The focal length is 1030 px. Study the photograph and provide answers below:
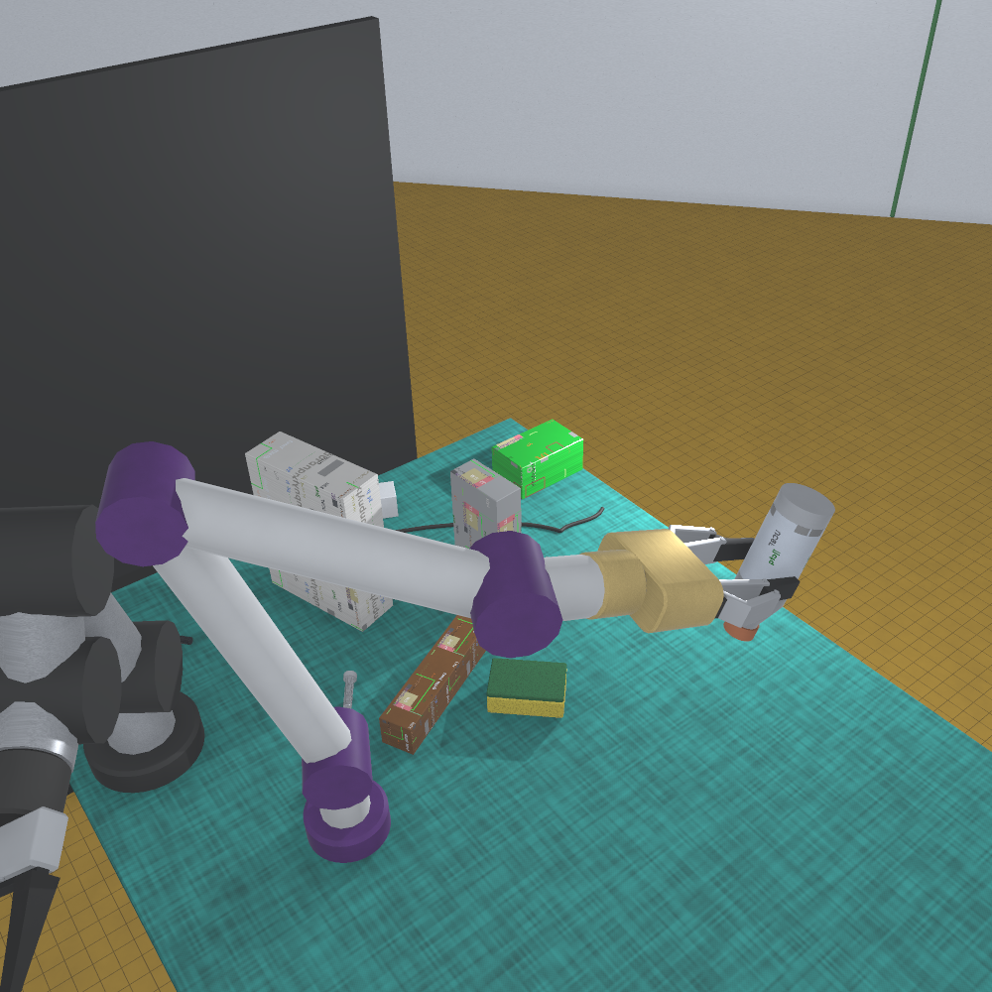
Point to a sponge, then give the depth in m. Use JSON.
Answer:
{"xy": [527, 687], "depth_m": 1.148}

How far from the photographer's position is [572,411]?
2.87 metres

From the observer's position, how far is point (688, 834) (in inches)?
40.60

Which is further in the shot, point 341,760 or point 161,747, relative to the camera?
point 161,747

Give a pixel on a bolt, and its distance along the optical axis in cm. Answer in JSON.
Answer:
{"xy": [348, 689], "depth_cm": 118.0}

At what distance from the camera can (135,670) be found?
3.317ft

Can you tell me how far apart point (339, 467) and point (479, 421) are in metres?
1.67

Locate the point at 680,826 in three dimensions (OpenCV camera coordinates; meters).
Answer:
(0.186, 0.335, 1.039)

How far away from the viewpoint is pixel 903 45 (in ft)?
11.59

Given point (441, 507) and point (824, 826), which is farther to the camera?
point (441, 507)

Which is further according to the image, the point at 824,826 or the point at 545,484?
the point at 545,484

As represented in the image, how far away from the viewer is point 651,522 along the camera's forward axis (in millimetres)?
1427

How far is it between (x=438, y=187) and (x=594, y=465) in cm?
204.1

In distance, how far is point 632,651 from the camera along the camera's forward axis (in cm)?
123.3

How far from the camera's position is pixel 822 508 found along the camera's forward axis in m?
0.88

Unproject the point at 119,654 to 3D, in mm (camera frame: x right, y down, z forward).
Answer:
(-359, 151, 978)

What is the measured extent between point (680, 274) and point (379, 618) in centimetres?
255.8

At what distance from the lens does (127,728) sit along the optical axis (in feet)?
3.48

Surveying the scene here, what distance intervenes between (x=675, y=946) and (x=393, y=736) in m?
0.36
